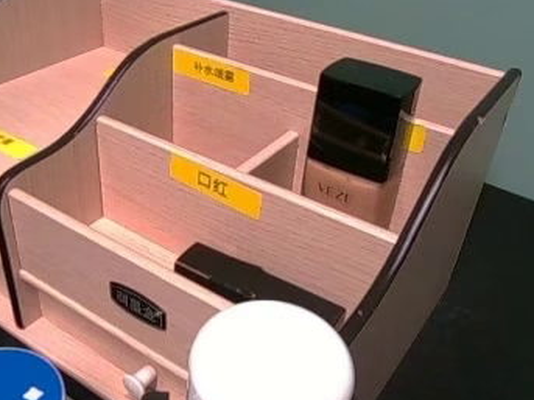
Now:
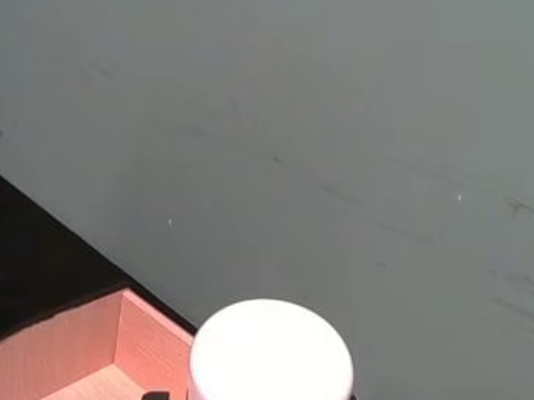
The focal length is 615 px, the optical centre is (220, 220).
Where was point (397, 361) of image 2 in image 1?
[349, 31]
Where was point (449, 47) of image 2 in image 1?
out of view
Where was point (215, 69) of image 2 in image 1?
out of view
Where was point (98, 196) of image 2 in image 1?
out of view
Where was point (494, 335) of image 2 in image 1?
out of view
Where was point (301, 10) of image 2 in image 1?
out of view
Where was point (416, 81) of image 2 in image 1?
out of view
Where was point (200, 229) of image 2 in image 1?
out of view
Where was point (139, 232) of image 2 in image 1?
hidden
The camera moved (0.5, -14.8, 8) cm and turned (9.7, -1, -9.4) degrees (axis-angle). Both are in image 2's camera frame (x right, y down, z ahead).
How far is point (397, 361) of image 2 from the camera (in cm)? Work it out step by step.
Match in image 1: (349, 31)
Lens distortion: small
With the camera's turn undone = (349, 31) rotated by (-9.7, 1, 9.4) degrees = (376, 163)
Shift in y = 163 - 361 = -198 px
Pixels from centre = 163 - 220 = -57 px
Depth = (focal length * move down - pixels from centre * move ahead) / shift = (615 * (-14.8) - (-57) * 8) / (-198) = (-9102 - (-456)) / (-198) = -8646 / (-198) = 43.7 cm
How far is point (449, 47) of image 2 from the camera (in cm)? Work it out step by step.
Match in image 1: out of view, so can't triangulate
Depth by eye ≈ 35.4 cm
